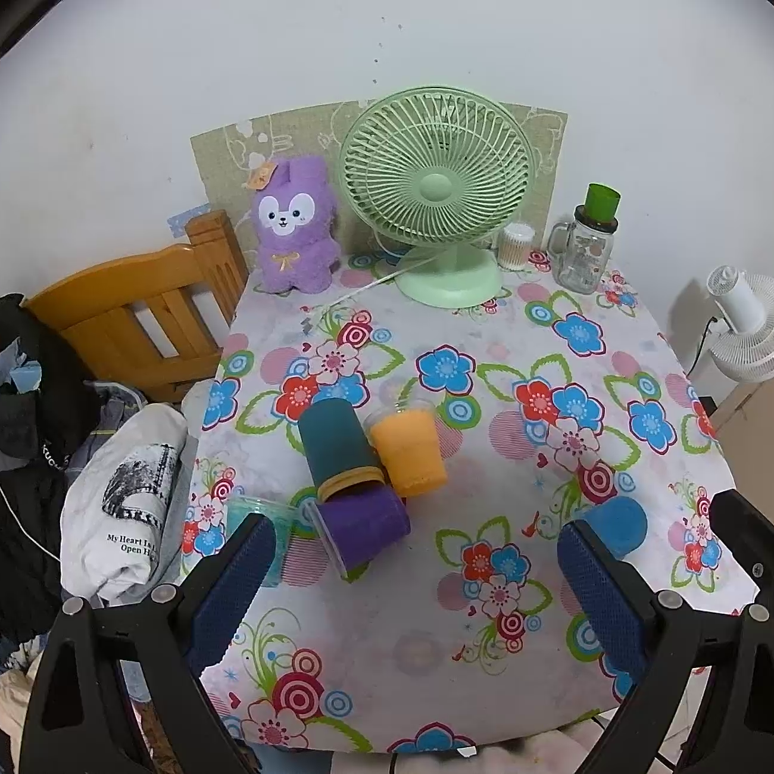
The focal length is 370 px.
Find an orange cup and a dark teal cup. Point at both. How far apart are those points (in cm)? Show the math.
Orange cup: pixel (409, 450), depth ~ 34.1 cm
Dark teal cup: pixel (334, 444), depth ~ 34.8 cm
Offset across the image ~ 7.2 cm
Depth offset = 34.8 - 34.1 = 0.7 cm
Straight-line distance = sqrt(offset across the image**2 + depth offset**2) = sqrt(7.2**2 + 0.7**2) = 7.2 cm
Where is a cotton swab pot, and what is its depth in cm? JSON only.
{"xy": [513, 246], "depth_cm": 54.9}
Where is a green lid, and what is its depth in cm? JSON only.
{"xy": [603, 203], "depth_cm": 42.4}
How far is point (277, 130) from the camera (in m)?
0.401
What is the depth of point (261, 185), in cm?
44.0
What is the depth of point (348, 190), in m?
0.368
